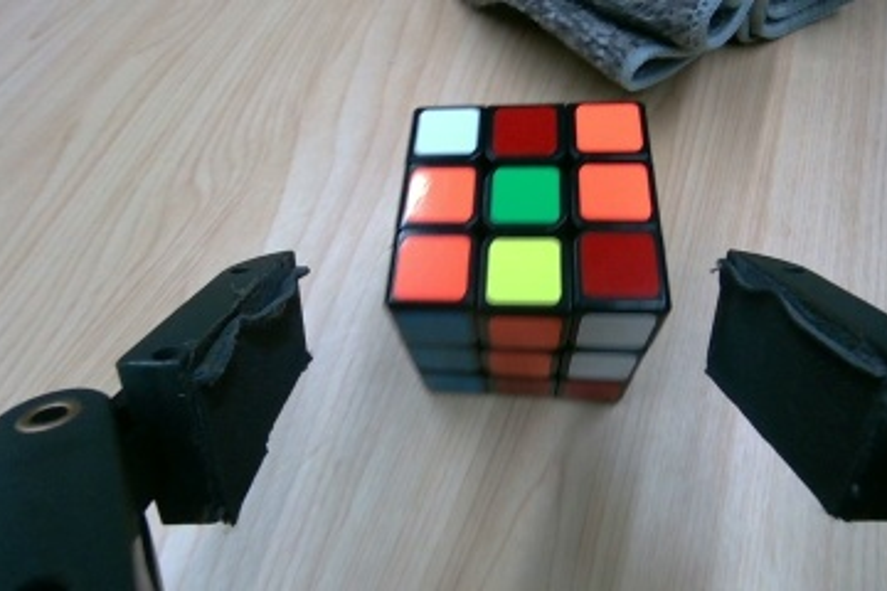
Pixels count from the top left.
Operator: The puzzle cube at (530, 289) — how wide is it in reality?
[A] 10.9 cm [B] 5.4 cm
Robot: B
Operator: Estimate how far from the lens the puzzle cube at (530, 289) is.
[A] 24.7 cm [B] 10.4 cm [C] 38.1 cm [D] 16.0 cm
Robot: B
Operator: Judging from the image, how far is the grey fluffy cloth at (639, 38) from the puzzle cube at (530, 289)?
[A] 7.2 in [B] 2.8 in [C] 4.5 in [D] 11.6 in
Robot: C
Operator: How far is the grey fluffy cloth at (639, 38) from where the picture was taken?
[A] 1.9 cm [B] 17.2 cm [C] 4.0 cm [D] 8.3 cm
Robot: B
